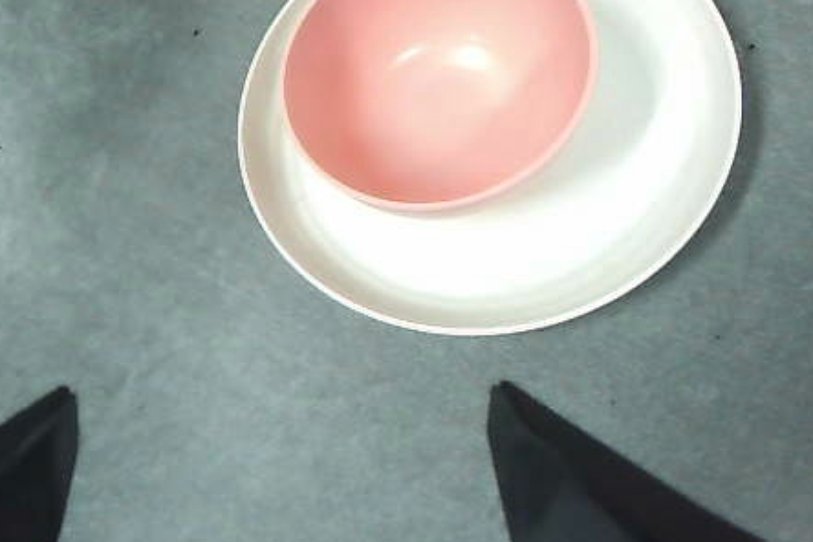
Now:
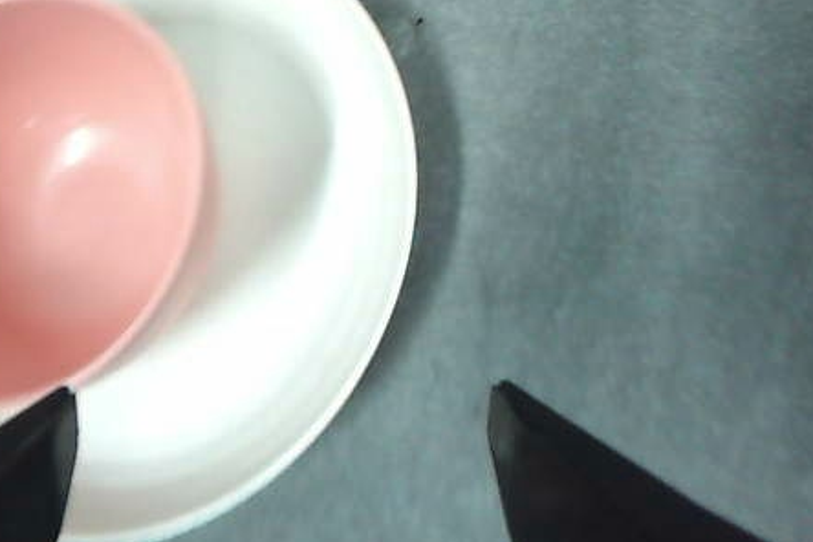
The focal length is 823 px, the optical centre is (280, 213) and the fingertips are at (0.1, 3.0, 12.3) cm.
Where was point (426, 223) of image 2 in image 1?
[722, 193]
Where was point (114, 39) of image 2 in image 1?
out of view
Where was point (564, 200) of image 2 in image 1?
out of view
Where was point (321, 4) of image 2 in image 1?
[682, 9]
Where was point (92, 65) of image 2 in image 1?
[499, 2]
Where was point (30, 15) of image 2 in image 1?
out of view
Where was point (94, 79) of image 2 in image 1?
[492, 13]
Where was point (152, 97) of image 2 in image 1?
[550, 38]
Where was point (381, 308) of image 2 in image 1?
[672, 240]
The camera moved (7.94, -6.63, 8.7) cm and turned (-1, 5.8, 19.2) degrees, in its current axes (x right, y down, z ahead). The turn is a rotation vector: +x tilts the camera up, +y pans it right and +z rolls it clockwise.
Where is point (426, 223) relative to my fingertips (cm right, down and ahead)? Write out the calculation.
In image 1: (722, 193)
Lens distortion: small
Corrected for the turn = (722, 193) rotated by (1, -5.8, -19.2) degrees = (590, 56)
Parallax in y = 56 - 223 = -167 px
Pixels from centre = 56 - 213 = -157 px
Depth = (focal length * move down - pixels from centre * move ahead) / parallax = (823 * (-6.63) - (-157) * 8.7) / (-167) = (-5456.49 - (-1365.9)) / (-167) = -4090.59 / (-167) = 24.5 cm
Right of the camera = (x - centre x) * depth / focal length = (426 - 280) * 24.5 / 823 = 4.3 cm
Down from the camera = (y - centre y) * depth / focal length = (223 - 213) * 24.5 / 823 = 0.3 cm
Offset = (right, down, depth) - fingertips = (4.3, 0.3, 24.5) - (0.1, 3.0, 12.3) = (4.2, -2.7, 12.2) cm
Between the fingers? no
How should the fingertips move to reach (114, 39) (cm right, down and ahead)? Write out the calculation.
In image 1: out of view, so can't triangulate
Estimated depth ≈ 24.7 cm
Right of the camera = (x - centre x) * depth / focal length = (114 - 280) * 24.7 / 823 = -5.0 cm
Down from the camera = (y - centre y) * depth / focal length = (39 - 213) * 24.7 / 823 = -5.2 cm
Offset = (right, down, depth) - fingertips = (-5.0, -5.2, 24.7) - (0.1, 3.0, 12.3) = (-5.1, -8.2, 12.4) cm
Between the fingers? no
